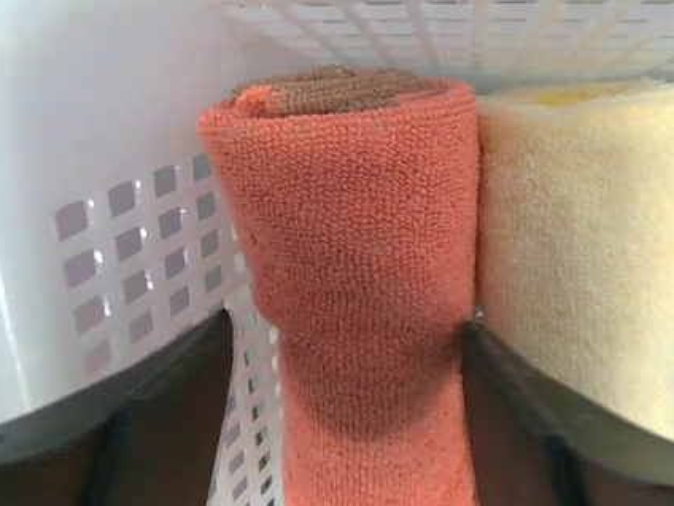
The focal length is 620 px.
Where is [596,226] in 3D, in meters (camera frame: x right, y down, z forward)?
(0.056, -0.006, 0.130)

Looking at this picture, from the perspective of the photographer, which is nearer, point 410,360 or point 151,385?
point 151,385

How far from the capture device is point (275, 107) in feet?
0.442

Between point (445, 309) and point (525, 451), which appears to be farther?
point (445, 309)

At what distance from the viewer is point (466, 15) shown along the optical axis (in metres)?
0.107

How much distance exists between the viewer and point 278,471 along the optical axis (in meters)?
0.227

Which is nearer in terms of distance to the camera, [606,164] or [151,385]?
[151,385]

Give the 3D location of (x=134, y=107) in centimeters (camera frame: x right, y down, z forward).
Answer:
(-4.0, -2.9, 12.5)

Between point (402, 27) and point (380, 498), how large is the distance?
0.112 m

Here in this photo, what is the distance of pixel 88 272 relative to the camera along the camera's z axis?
123 millimetres

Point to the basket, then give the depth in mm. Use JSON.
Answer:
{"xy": [56, 48], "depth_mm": 103}

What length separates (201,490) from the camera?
12.2cm

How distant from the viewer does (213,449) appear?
0.131 meters

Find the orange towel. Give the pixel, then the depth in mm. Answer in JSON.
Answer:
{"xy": [344, 175], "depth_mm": 126}

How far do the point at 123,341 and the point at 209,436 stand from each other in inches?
1.08

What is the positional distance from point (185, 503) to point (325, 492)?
56 millimetres

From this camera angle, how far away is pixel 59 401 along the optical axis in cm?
9.5

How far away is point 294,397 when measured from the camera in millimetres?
157

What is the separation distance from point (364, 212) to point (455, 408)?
2.31 inches
